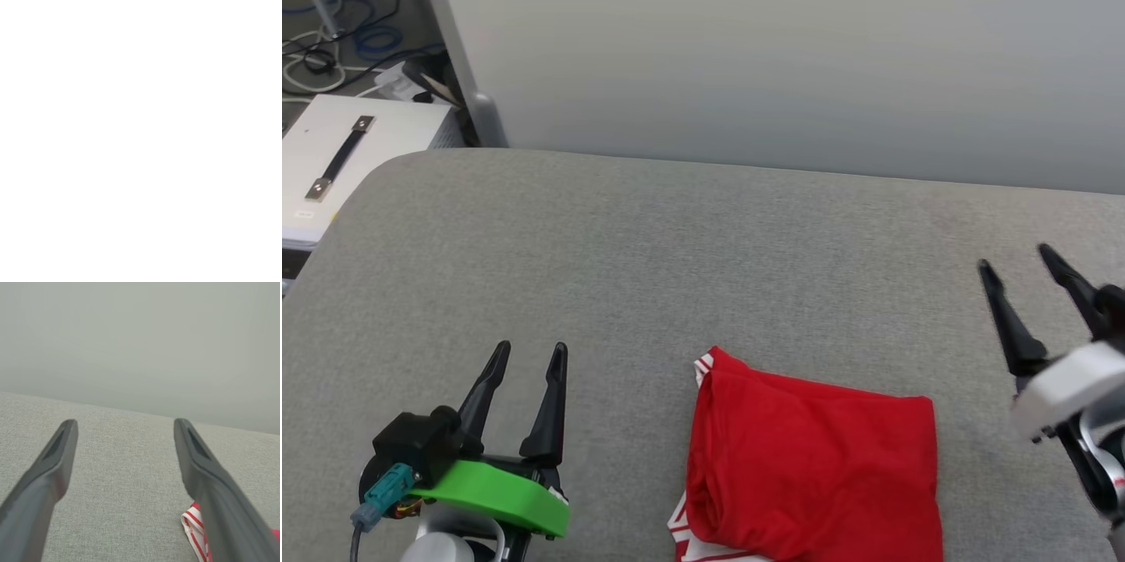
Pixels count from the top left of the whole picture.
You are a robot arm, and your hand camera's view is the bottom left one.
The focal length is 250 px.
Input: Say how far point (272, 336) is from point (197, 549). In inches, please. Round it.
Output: 24 in
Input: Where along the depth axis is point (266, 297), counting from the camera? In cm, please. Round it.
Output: 62 cm
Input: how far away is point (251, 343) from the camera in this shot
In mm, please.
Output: 676 mm
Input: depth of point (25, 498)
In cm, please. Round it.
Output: 7 cm
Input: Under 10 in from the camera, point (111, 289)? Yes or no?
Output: no
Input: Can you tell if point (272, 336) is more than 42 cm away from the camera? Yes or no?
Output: yes
